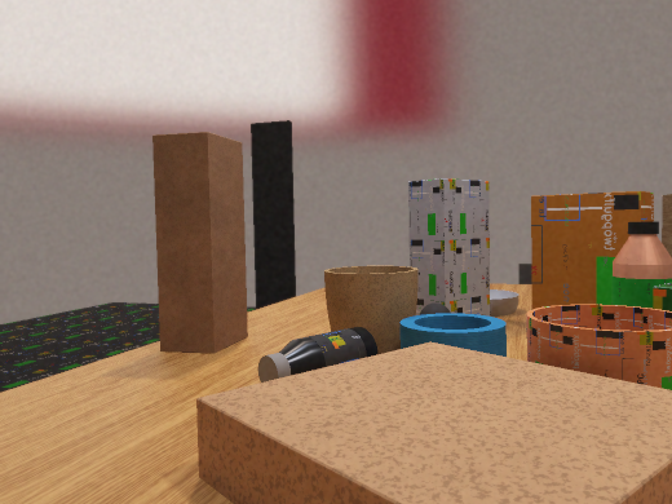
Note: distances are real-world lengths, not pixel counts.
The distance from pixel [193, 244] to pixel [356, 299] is 0.205m.
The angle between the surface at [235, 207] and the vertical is 0 degrees.
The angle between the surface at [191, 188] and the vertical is 0 degrees.
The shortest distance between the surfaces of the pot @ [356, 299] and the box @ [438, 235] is 0.087m.
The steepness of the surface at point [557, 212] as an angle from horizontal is 90 degrees.
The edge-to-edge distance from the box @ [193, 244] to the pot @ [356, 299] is 0.126m.
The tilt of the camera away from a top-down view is 87 degrees.
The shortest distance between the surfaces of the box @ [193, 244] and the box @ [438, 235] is 0.227m.
